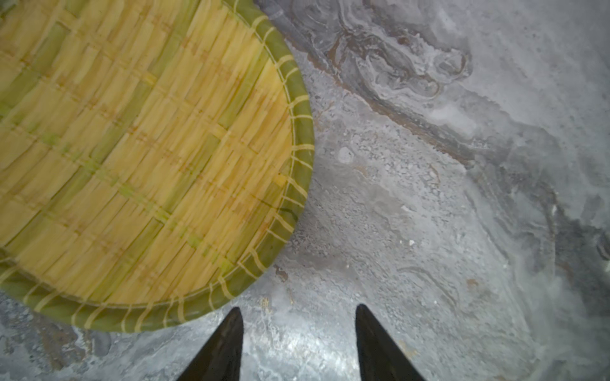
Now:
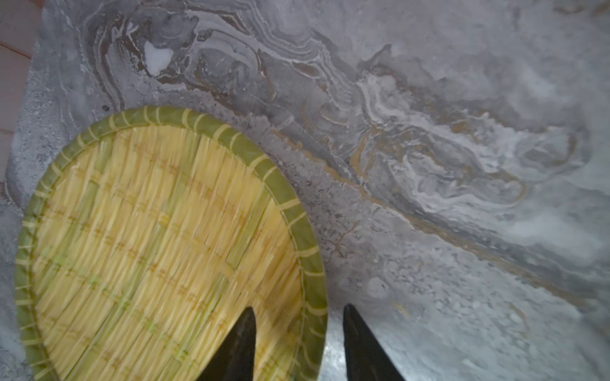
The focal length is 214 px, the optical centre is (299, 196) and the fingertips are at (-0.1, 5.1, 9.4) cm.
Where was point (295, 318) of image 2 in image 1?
[285, 162]
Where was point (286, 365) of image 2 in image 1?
[276, 203]
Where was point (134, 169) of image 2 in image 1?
[119, 19]
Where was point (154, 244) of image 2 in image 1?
[136, 106]
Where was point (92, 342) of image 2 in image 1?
[46, 206]
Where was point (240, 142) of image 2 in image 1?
[244, 2]
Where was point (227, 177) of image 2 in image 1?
[226, 39]
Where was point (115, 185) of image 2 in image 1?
[91, 34]
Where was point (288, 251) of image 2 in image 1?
[281, 105]
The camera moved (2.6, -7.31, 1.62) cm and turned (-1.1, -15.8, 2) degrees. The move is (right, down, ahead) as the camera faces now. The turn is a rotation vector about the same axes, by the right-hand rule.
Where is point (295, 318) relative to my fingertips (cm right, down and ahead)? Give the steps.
Match in image 1: (285, 162)
Lens distortion: small
With the camera's turn undone = (285, 162) rotated by (1.1, 15.8, -2) degrees = (343, 157)
Disparity in y = 157 - 318 = -161 px
Pixels from centre = 157 - 196 = -39 px
Depth = (focal length * move down - pixels from centre * move ahead) / disparity = (214 * (-7.31) - (-39) * 1.62) / (-161) = (-1564.34 - (-63.18)) / (-161) = -1501.16 / (-161) = 9.3 cm
Right of the camera ~ -0.2 cm
Down from the camera ~ 4.9 cm
From the fingertips = (right, down, depth) - fingertips = (-0.2, 4.9, 9.3) - (-0.1, 5.1, 9.4) = (-0.1, -0.2, -0.1) cm
Is that point where the fingertips would close? yes
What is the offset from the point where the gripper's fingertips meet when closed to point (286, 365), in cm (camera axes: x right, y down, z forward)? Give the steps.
Match in image 1: (276, 203)
Lens distortion: small
With the camera's turn undone = (276, 203) rotated by (1.1, 15.8, -2) degrees = (336, 199)
Disparity in y = 199 - 365 = -166 px
Pixels from centre = 199 - 196 = 3 px
Depth = (focal length * move down - pixels from centre * move ahead) / disparity = (214 * (-7.31) - 3 * 1.62) / (-166) = (-1564.34 - 4.86) / (-166) = -1569.2 / (-166) = 9.5 cm
Right of the camera ~ -0.5 cm
Down from the camera ~ 7.1 cm
From the fingertips = (right, down, depth) - fingertips = (-0.5, 7.1, 9.5) - (-0.1, 5.1, 9.4) = (-0.4, 2.0, 0.1) cm
Is that point where the fingertips would close? maybe
